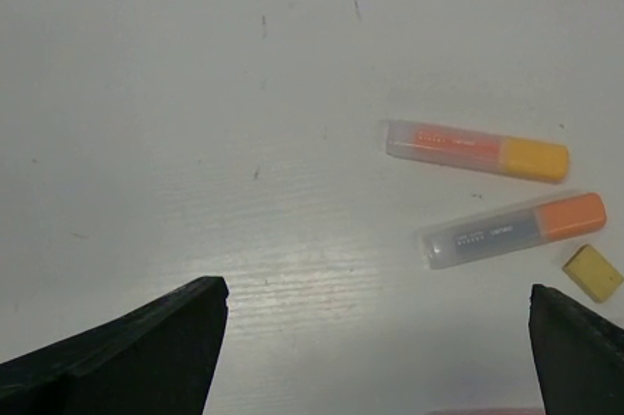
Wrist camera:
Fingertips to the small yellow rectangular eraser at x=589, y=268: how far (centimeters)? roughly 24.0 centimeters
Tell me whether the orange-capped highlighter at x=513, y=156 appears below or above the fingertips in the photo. above
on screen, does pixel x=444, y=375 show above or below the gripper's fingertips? below
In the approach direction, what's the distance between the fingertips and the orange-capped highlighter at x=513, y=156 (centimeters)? roughly 18.2 centimeters
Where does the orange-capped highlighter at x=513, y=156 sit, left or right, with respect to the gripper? right
